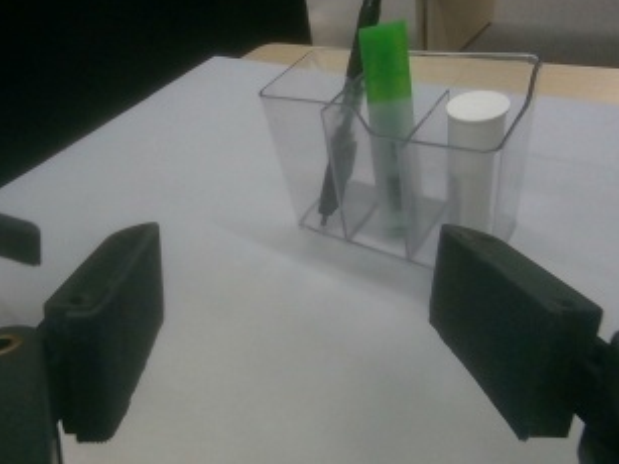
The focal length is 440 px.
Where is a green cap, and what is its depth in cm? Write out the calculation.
Pixel: (384, 45)
Edge pixels: (381, 25), (391, 99)
Span in the image = √((391 − 381)² + (99 − 25)²) = 75 px
Physical span ≈ 3.8 cm
Distance from the camera = focal length × physical span ÷ span in the image = 440 × 3.8 ÷ 75 = 22.3 cm
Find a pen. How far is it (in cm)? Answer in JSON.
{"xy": [341, 146], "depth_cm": 23.0}
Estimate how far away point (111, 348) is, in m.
0.069
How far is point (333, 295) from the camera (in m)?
0.256
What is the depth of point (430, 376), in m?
0.206
